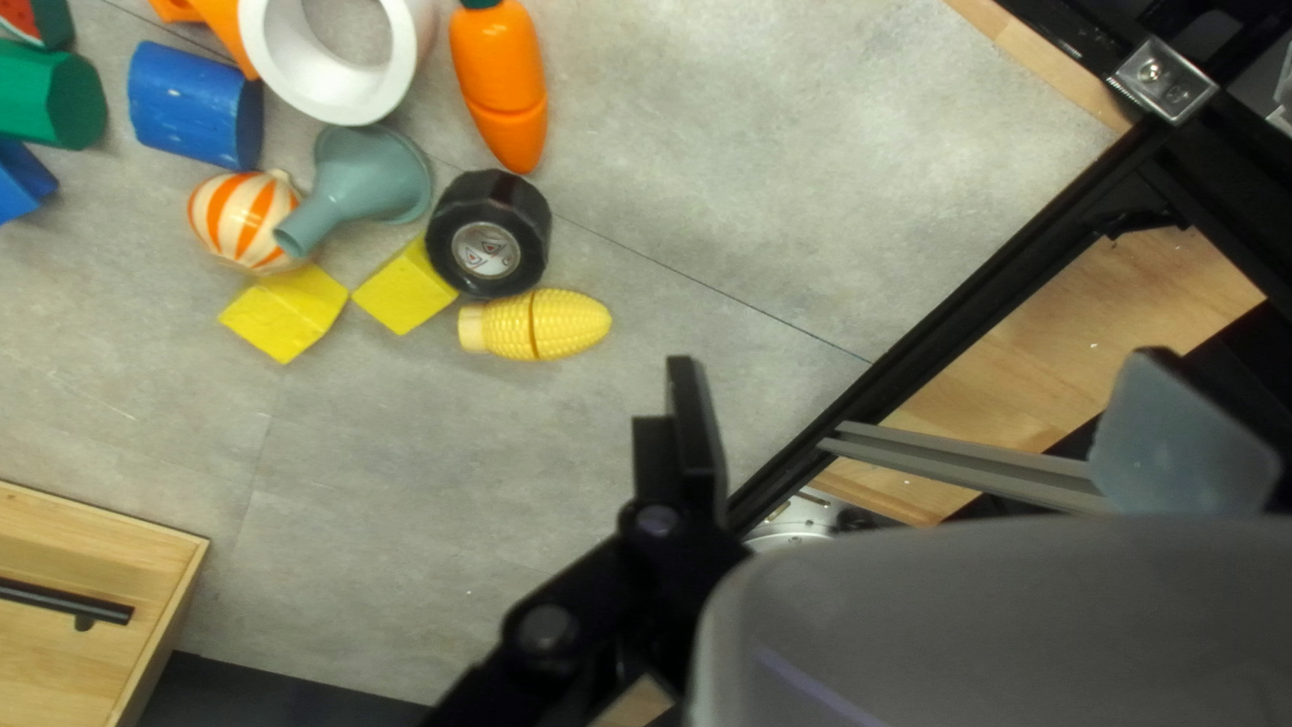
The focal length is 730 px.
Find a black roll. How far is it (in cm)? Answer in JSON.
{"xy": [491, 218], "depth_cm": 32.2}
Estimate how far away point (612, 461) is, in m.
0.493
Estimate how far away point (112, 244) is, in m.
0.381
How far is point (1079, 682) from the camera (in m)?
0.065
